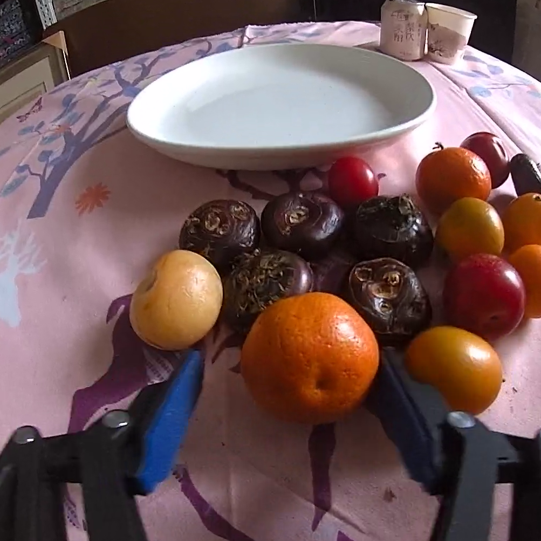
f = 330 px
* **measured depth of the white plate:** 0.27m
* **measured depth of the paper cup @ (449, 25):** 0.31m
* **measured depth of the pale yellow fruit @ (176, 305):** 0.12m
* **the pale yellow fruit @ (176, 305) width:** 0.03m
